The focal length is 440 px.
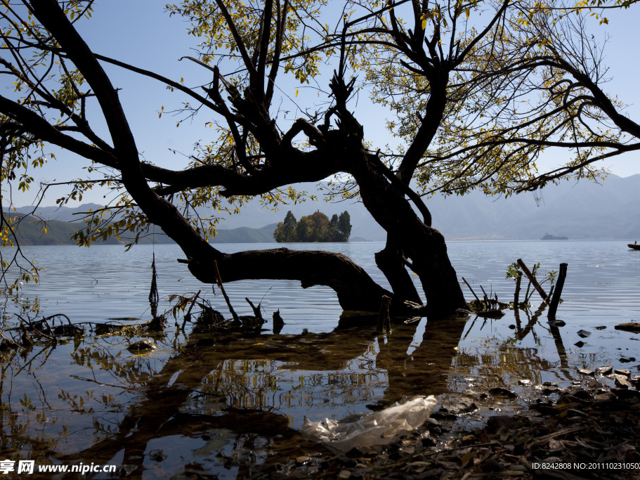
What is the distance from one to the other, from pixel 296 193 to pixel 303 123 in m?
4.04

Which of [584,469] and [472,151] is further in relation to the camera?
[472,151]

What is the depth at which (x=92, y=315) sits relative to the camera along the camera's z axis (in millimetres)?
13898

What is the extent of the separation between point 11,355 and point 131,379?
3611 millimetres

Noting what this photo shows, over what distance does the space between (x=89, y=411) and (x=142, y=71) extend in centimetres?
624

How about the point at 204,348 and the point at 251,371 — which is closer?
the point at 251,371

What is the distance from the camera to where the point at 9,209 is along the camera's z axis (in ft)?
29.7

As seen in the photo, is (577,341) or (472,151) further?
(472,151)

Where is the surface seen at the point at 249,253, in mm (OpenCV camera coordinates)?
(-1964, 370, 12168)

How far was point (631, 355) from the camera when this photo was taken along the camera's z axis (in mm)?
7742

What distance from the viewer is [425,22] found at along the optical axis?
7.05m

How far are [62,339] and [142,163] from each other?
4.44 metres

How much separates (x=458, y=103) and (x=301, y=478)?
1249 centimetres

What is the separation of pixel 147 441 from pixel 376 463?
7.80ft

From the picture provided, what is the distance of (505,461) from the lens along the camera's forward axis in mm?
3535

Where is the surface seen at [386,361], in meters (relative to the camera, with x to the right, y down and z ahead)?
(1.17, 2.16, 7.75)

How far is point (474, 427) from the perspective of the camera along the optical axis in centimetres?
448

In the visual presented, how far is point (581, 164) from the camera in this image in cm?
1123

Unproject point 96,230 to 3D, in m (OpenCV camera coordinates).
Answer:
(-4.88, -0.20, 9.65)

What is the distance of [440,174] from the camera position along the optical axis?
13.4 metres

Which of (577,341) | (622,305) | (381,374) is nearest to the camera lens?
(381,374)

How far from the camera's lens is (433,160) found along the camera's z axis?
1240 cm

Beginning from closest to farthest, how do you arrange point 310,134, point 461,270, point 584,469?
point 584,469 → point 310,134 → point 461,270
